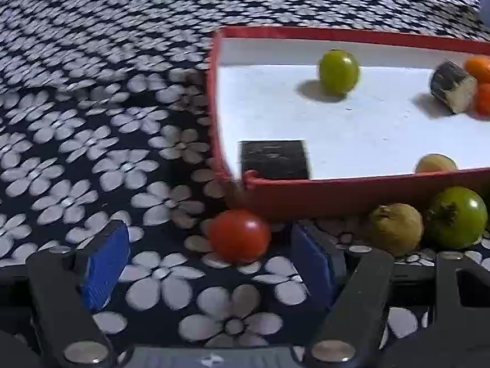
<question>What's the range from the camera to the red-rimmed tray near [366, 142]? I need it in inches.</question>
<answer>It's 10.7 in away.</answer>
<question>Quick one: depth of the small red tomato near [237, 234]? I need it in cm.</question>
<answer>About 18.6 cm.</answer>
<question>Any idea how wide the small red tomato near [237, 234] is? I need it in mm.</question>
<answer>Somewhere near 28 mm.</answer>
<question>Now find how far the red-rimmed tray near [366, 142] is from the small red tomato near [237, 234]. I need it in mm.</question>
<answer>Roughly 133 mm.</answer>
